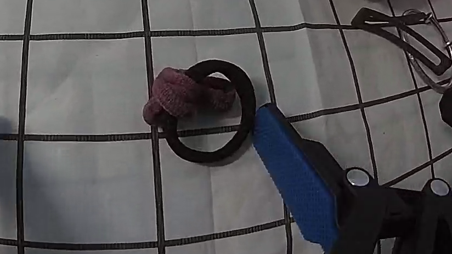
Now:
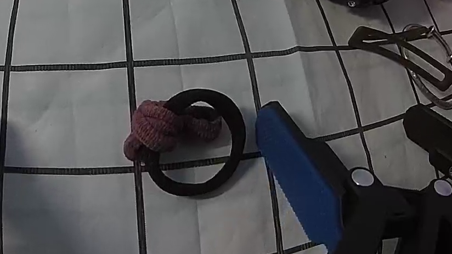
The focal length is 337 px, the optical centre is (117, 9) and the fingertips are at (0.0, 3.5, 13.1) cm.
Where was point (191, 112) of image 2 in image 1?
[209, 82]
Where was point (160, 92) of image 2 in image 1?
[177, 62]
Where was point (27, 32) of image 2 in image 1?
[45, 2]
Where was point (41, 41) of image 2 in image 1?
[60, 11]
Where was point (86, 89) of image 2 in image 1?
[105, 58]
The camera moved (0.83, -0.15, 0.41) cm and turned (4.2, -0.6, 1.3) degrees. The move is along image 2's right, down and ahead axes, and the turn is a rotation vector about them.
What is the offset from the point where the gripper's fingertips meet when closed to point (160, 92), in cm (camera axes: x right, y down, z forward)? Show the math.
In image 1: (177, 62)
Lens distortion: small
Without the rotation = (177, 62) rotated by (-4.2, 0.6, -1.3) degrees = (183, 86)
Parallax in x = 183 - 160 = 23 px
Pixels from centre = 183 - 117 = 66 px
Depth = (focal length × move right - pixels from centre × move ahead) / parallax = (337 × 0.83 - 66 × 0.41) / 23 = (279.71 - 27.06) / 23 = 252.65 / 23 = 11.0 cm
Right of the camera = (x - centre x) × depth / focal length = (160 - 117) × 11.0 / 337 = 1.4 cm
Down from the camera = (y - centre y) × depth / focal length = (92 - 9) × 11.0 / 337 = 2.7 cm
From the fingertips = (right, down, depth) - fingertips = (1.4, 2.7, 11.0) - (0.0, 3.5, 13.1) = (1.4, -0.8, -2.1) cm
Would closing now pinch that exact spot? maybe
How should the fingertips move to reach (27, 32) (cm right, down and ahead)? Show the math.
In image 1: (45, 2)
Lens distortion: small
Without the rotation = (45, 2) rotated by (-4.2, 0.6, -1.3) degrees = (49, 28)
Parallax in x = 49 - 27 = 22 px
Pixels from centre = 49 - 117 = -68 px
Depth = (focal length × move right - pixels from centre × move ahead) / parallax = (337 × 0.83 - (-68) × 0.41) / 22 = (279.71 - (-27.88)) / 22 = 307.59 / 22 = 14.0 cm
Right of the camera ≈ -3.9 cm
Down from the camera ≈ 1.0 cm
From the fingertips = (right, down, depth) - fingertips = (-3.9, 1.0, 14.0) - (0.0, 3.5, 13.1) = (-3.9, -2.5, 0.9) cm
Would closing now pinch that exact spot? no
